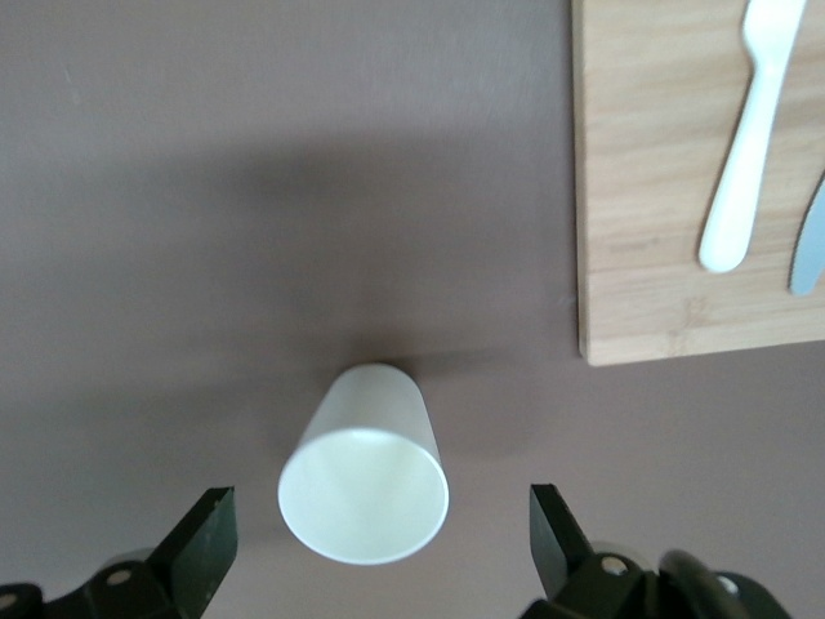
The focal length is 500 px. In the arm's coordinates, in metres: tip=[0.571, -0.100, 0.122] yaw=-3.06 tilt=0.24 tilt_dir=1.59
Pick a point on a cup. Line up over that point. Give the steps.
Cup: at (362, 486)
Where the gripper would land: (396, 341)
Offset right in the image ≈ -0.017 m
Offset up in the image ≈ -0.064 m
Image right, in the arm's axes = (cos(yaw), sin(yaw)) = (cos(-3.06), sin(-3.06)) = (-0.997, -0.082)
Image up, in the arm's axes = (-sin(yaw), cos(yaw)) = (0.082, -0.997)
Move = offset right × image right + offset up × image up = -0.017 × (-0.997, -0.082) + (-0.064) × (0.082, -0.997) = (0.012, 0.065) m
Target = tip + move = (0.571, -0.100) + (0.012, 0.065) = (0.583, -0.035) m
Distance to move = √(0.012² + 0.065²) = 0.066 m
Already lined up (within 0.02 m)? 0.066 ≥ 0.02, so no
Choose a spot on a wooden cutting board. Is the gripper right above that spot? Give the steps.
Wooden cutting board: at (660, 67)
Where the gripper would land: (396, 341)
Offset right in the image ≈ 0.120 m
Offset up in the image ≈ 0.138 m
Image right, in the arm's axes = (cos(yaw), sin(yaw)) = (cos(-3.06), sin(-3.06)) = (-0.997, -0.082)
Image up, in the arm's axes = (-sin(yaw), cos(yaw)) = (0.082, -0.997)
Move = offset right × image right + offset up × image up = 0.120 × (-0.997, -0.082) + 0.138 × (0.082, -0.997) = (-0.108, -0.147) m
Target = tip + move = (0.571, -0.100) + (-0.108, -0.147) = (0.463, -0.247) m
Distance to move = √((-0.108)² + (-0.147)²) = 0.182 m
Lined up (within 0.02 m)? 0.182 ≥ 0.02, so no
